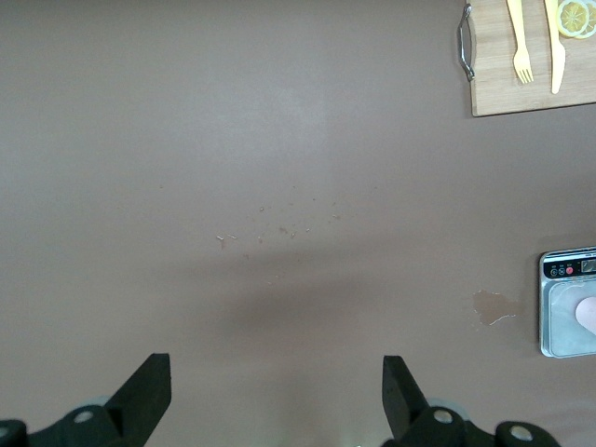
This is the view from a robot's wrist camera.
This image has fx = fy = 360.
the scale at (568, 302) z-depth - 64 centimeters.
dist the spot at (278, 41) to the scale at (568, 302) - 68 centimeters.
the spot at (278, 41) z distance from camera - 58 centimeters.
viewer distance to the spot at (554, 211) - 65 centimeters.
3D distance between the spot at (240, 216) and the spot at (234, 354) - 26 centimeters.
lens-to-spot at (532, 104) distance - 61 centimeters.
